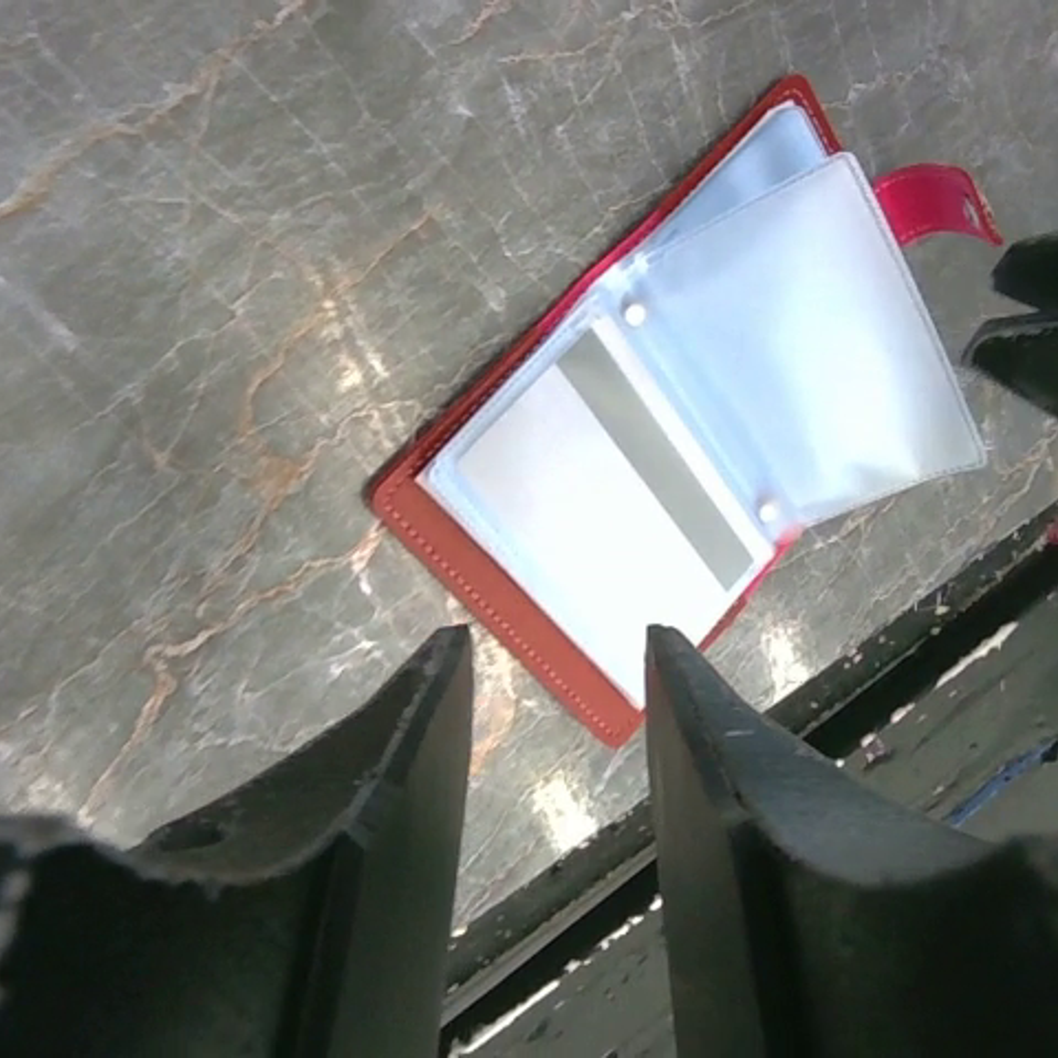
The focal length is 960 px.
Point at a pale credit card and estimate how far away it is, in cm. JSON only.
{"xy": [602, 474], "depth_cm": 24.5}
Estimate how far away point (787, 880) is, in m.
0.064
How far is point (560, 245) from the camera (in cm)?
22.9
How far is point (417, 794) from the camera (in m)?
0.101
